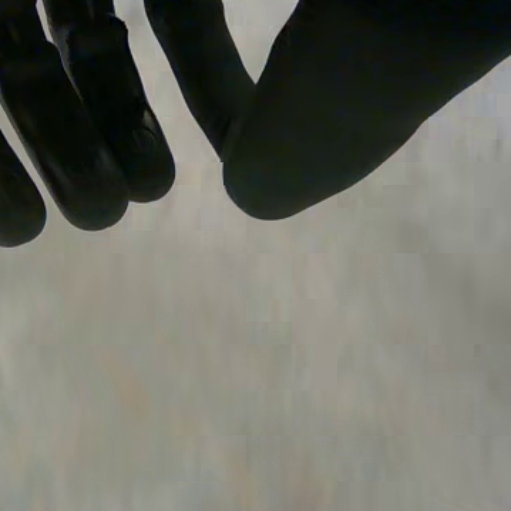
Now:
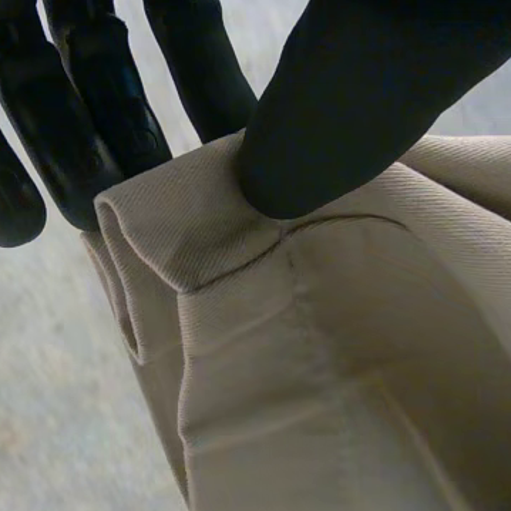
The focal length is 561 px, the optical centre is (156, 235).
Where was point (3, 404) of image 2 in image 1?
[299, 455]
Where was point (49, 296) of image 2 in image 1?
[324, 328]
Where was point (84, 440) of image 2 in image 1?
[403, 491]
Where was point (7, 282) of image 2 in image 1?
[275, 317]
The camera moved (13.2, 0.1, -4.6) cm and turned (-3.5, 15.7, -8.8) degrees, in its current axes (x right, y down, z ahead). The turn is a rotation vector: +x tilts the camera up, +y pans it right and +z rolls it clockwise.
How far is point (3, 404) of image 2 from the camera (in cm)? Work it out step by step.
In image 1: (299, 455)
Lens distortion: small
Without the rotation = (299, 455) rotated by (3.5, -15.7, 8.8) degrees = (111, 419)
Parallax in x = 111 - 3 = 108 px
Pixels from centre = 111 - 156 = -45 px
Depth = (focal length · move right - pixels from centre · move ahead) / parallax = (561 · 13.2 - (-45) · (-4.6)) / 108 = (7405.2 - 207) / 108 = 7198.2 / 108 = 66.6 cm
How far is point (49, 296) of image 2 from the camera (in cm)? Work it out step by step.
In image 1: (324, 328)
Lens distortion: small
Without the rotation = (324, 328) rotated by (3.5, -15.7, 8.8) degrees = (153, 302)
Parallax in x = 153 - 49 = 104 px
Pixels from centre = 153 - 156 = -3 px
Depth = (focal length · move right - pixels from centre · move ahead) / parallax = (561 · 13.2 - (-3) · (-4.6)) / 104 = (7405.2 - 13.8) / 104 = 7391.4 / 104 = 71.1 cm
